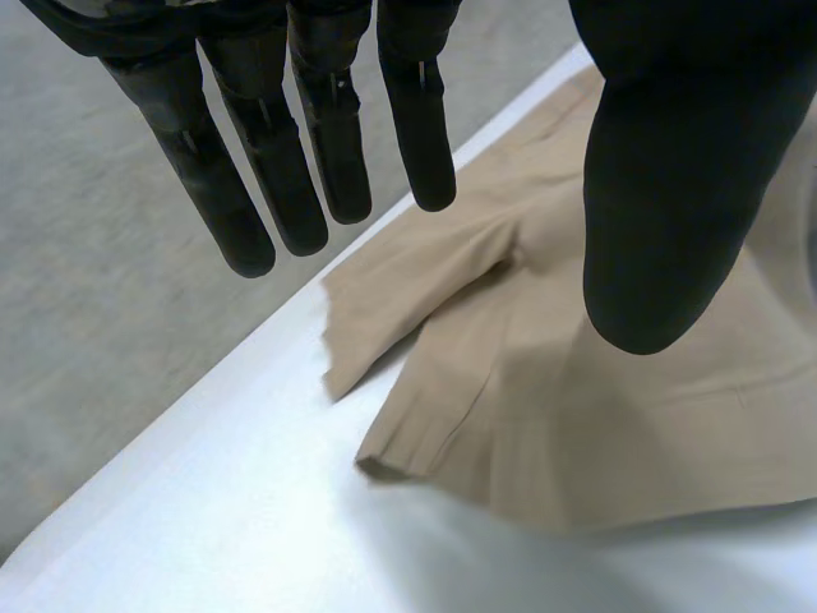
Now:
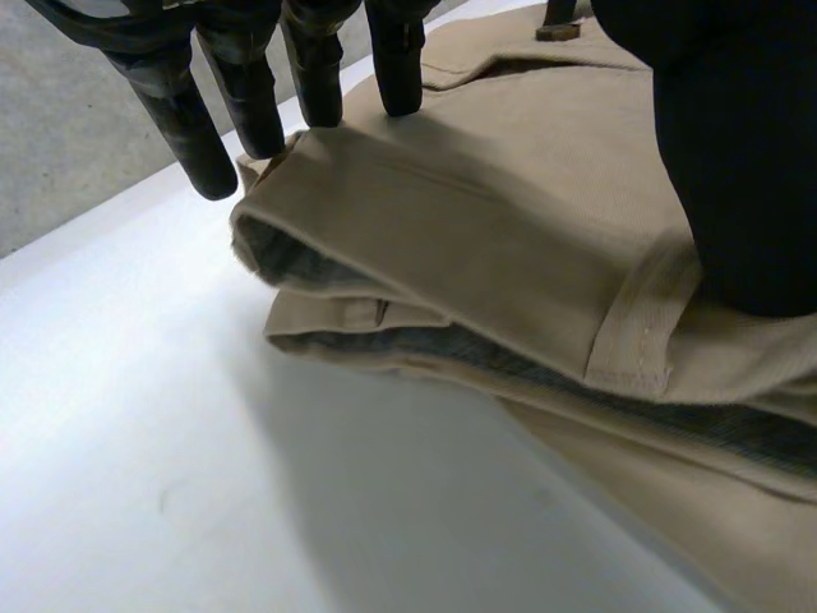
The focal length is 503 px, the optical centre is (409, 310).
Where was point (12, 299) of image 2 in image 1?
[252, 393]
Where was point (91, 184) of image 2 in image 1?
[265, 299]
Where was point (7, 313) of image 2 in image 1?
[257, 403]
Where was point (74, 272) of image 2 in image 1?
[294, 365]
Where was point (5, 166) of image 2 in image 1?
[208, 298]
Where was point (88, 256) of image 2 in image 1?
[298, 351]
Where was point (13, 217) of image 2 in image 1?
[215, 336]
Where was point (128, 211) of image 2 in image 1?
[309, 313]
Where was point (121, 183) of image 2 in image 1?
[286, 293]
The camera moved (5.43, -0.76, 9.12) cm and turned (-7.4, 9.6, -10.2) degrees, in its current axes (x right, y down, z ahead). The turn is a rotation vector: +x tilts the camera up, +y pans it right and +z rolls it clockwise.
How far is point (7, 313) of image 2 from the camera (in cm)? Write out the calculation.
In image 1: (257, 403)
Lens distortion: small
With the camera's turn undone = (257, 403) rotated by (7.4, -9.6, 10.2) degrees = (153, 304)
Disparity in x = 153 − 7 = 146 px
Pixels from centre = 153 − 409 = -256 px
Depth = (focal length × move right − pixels from centre × move ahead) ÷ disparity = (503 × 5.43 − (-256) × 9.12) ÷ 146 = (2731.29 − (-2334.72)) ÷ 146 = 5066.01 ÷ 146 = 34.7 cm
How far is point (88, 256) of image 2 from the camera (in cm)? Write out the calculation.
In image 1: (298, 351)
Lens distortion: small
With the camera's turn undone = (298, 351) rotated by (7.4, -9.6, 10.2) degrees = (206, 257)
Disparity in x = 206 − 88 = 118 px
Pixels from centre = 206 − 409 = -203 px
Depth = (focal length × move right − pixels from centre × move ahead) ÷ disparity = (503 × 5.43 − (-203) × 9.12) ÷ 118 = (2731.29 − (-1851.36)) ÷ 118 = 4582.65 ÷ 118 = 38.8 cm
